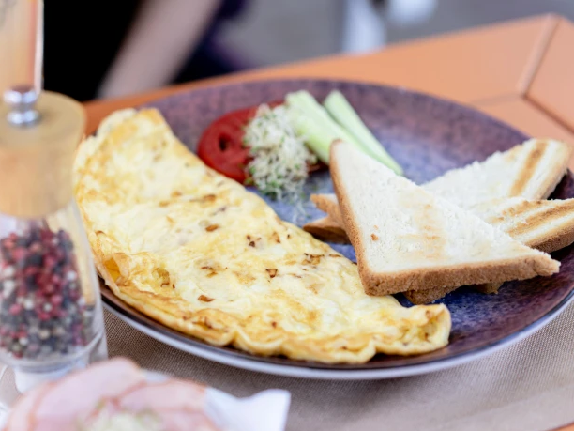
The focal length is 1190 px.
which one is more distant the omelette at (226,255) or the wooden cork lid at (27,149)
Answer in JSON.
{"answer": "omelette"}
What's the distance to the white bread slice at (419,233) from the camera position, in inches? Round it. Answer in JSON.
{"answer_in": 25}
Can you estimate how far the wooden cork lid at (27,149) is from the omelette at (226,255), in inches? Round it. Answer in JSON.
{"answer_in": 7}
